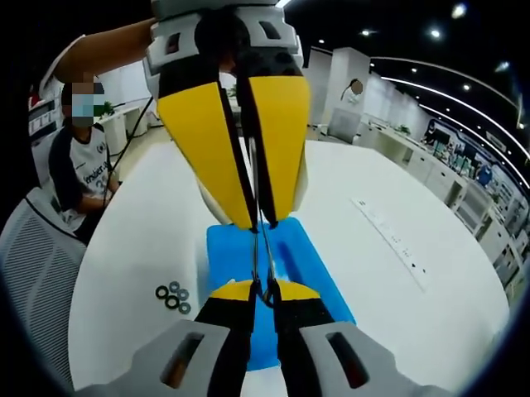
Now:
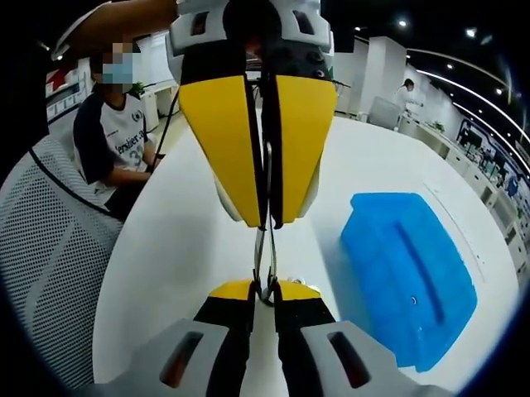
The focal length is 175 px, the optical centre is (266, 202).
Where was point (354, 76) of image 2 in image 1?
[318, 89]
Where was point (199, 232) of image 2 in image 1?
[128, 252]
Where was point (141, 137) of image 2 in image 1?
[105, 168]
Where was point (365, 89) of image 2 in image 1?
[328, 101]
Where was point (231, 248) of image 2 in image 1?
[143, 262]
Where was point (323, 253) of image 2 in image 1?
[199, 267]
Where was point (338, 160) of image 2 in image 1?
hidden
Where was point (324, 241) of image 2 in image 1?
[202, 259]
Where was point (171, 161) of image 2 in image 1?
[119, 198]
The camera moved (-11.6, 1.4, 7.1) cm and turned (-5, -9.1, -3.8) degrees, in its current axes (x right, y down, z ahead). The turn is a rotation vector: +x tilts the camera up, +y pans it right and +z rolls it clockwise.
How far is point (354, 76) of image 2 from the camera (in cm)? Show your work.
Match in image 1: (318, 89)
Lens distortion: too large to triangulate
Depth by eye ≈ 296.4 cm
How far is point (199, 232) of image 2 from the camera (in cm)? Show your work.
Match in image 1: (128, 252)
Lens distortion: too large to triangulate
Depth by eye ≈ 16.8 cm
